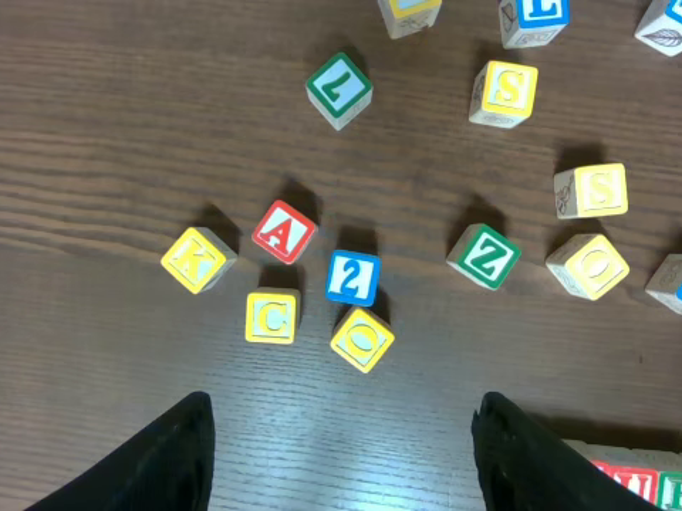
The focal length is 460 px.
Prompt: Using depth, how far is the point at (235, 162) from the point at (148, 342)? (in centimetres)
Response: 13.6cm

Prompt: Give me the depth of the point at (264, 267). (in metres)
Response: 0.309m

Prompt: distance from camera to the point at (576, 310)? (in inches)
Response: 12.1in

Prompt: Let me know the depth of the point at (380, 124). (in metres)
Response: 0.304m

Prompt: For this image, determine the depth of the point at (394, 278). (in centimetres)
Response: 30.8cm

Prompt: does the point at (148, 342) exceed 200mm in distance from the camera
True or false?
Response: true

